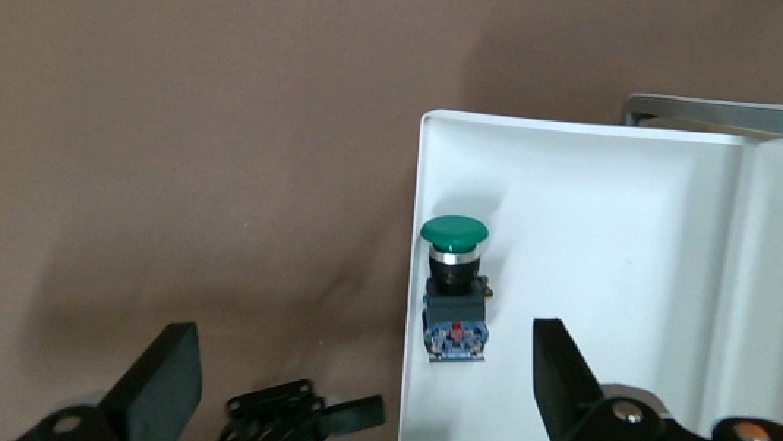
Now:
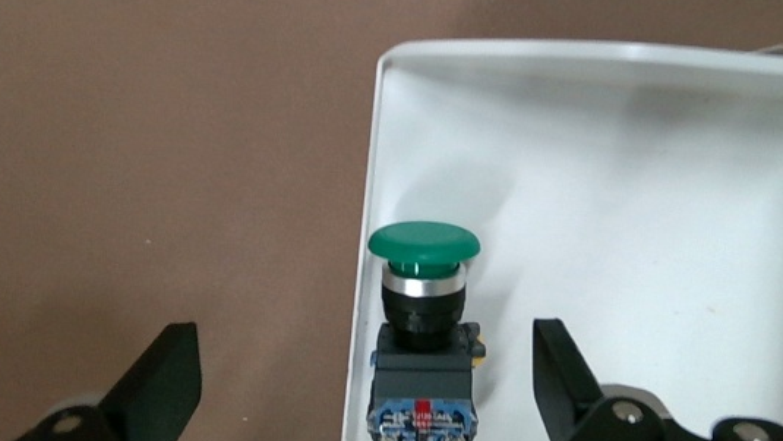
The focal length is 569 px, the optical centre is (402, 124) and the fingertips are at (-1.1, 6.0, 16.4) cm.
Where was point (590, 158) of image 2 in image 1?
[556, 175]
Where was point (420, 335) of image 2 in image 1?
[454, 285]
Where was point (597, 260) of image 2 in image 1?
[560, 234]
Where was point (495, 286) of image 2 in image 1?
[497, 252]
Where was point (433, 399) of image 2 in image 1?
[463, 321]
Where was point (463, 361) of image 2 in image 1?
[479, 299]
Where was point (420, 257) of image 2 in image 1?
[453, 241]
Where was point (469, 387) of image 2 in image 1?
[483, 313]
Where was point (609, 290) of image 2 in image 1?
[567, 252]
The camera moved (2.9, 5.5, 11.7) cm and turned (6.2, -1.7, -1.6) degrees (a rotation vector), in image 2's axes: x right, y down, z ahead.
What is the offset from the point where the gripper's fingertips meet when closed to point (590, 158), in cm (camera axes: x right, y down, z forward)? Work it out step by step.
In image 1: (556, 175)
Lens distortion: small
With the camera's turn undone = (556, 175) rotated by (-6.2, 1.7, 1.6) degrees = (575, 243)
Disparity in y = 243 - 158 = 85 px
Pixels from centre = 243 - 124 = 119 px
Depth = (focal length * move down - pixels from centre * move ahead) / disparity = (569 * 5.5 - 119 * 11.7) / 85 = (3129.5 - 1392.3) / 85 = 1737.2 / 85 = 20.4 cm
Right of the camera = (x - centre x) * depth / focal length = (590 - 402) * 20.4 / 569 = 6.7 cm
Down from the camera = (y - centre y) * depth / focal length = (158 - 124) * 20.4 / 569 = 1.2 cm
Offset = (right, down, depth) - fingertips = (6.7, 1.2, 20.4) - (-1.1, 6.0, 16.4) = (7.8, -4.8, 4.0) cm
Between the fingers? no
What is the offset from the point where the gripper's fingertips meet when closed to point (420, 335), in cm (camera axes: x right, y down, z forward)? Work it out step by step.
In image 1: (454, 285)
Lens distortion: small
With the camera's turn undone = (454, 285) rotated by (-6.2, 1.7, 1.6) degrees = (468, 356)
Disparity in x = 468 - 420 = 48 px
Pixels from centre = 468 - 402 = 66 px
Depth = (focal length * move right - pixels from centre * move ahead) / disparity = (569 * 2.9 - 66 * 11.7) / 48 = (1650.1 - 772.2) / 48 = 877.9 / 48 = 18.3 cm
Right of the camera = (x - centre x) * depth / focal length = (420 - 402) * 18.3 / 569 = 0.6 cm
Down from the camera = (y - centre y) * depth / focal length = (335 - 124) * 18.3 / 569 = 6.8 cm
Offset = (right, down, depth) - fingertips = (0.6, 6.8, 18.3) - (-1.1, 6.0, 16.4) = (1.7, 0.8, 1.9) cm
Between the fingers? no
